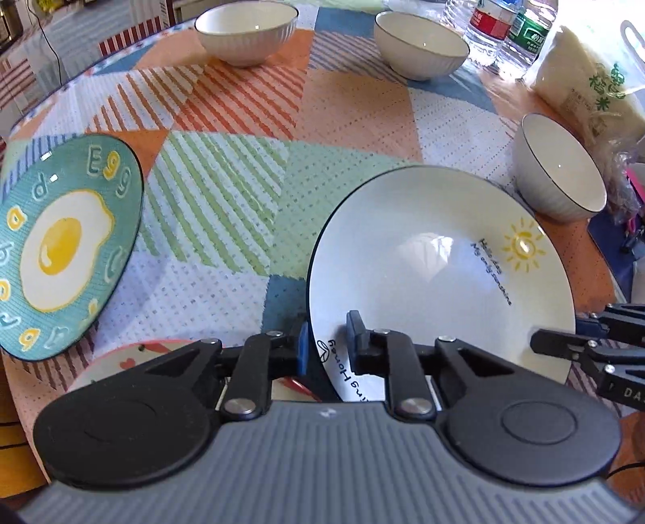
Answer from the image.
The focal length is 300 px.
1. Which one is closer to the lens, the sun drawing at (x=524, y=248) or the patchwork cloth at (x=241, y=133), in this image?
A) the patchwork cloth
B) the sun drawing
B)
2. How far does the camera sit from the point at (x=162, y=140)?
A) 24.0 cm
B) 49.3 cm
A)
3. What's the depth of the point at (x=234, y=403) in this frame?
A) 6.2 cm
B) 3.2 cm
A)
